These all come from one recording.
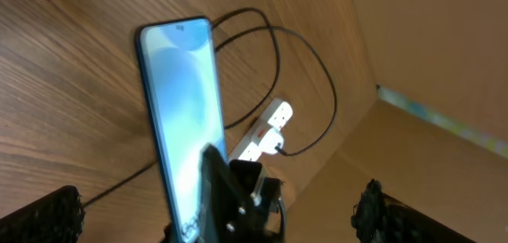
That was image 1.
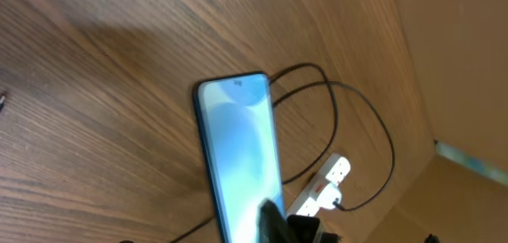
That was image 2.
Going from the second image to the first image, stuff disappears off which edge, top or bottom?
top
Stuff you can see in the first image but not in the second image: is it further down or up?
down
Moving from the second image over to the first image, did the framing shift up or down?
down
